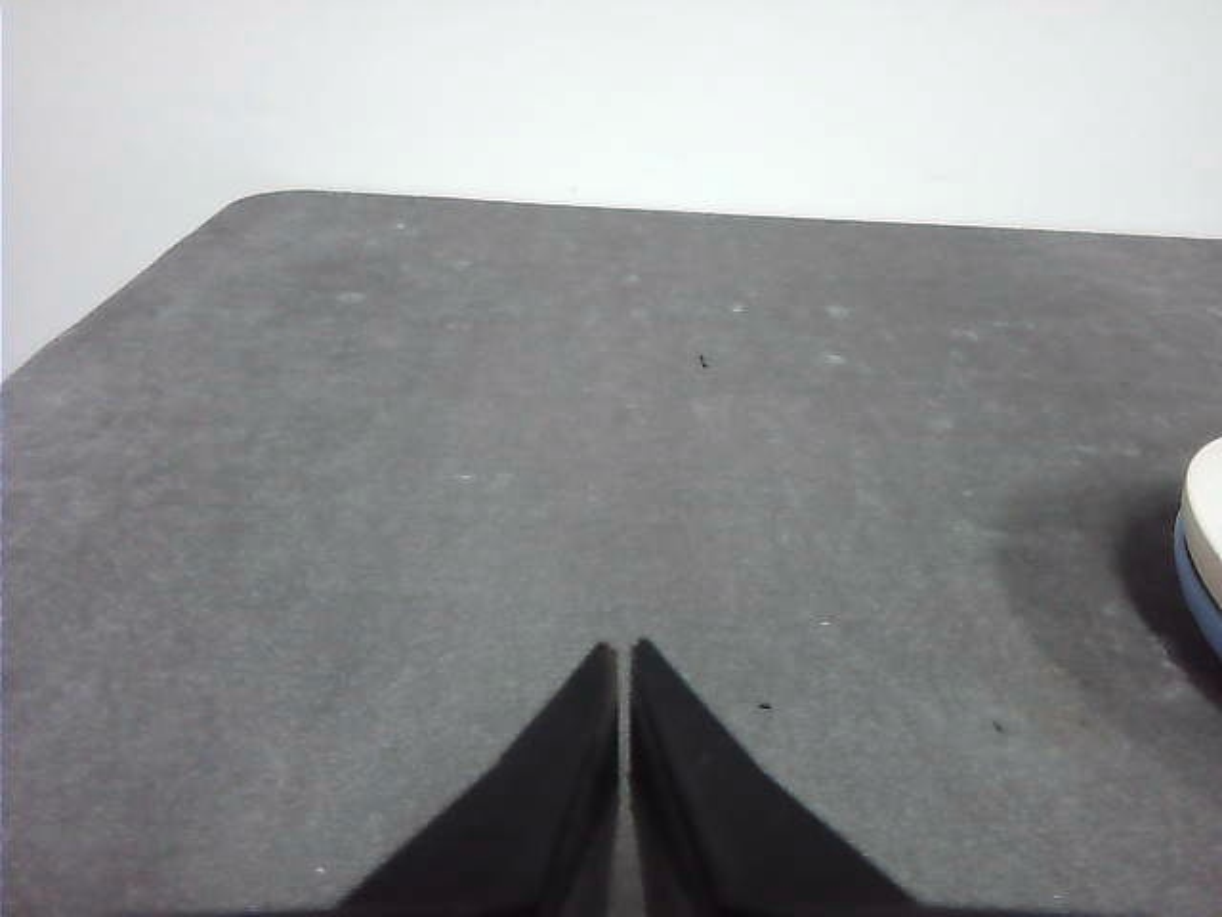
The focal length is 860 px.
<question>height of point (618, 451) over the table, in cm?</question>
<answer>0.0cm.</answer>
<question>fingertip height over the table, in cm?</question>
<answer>11.9cm.</answer>
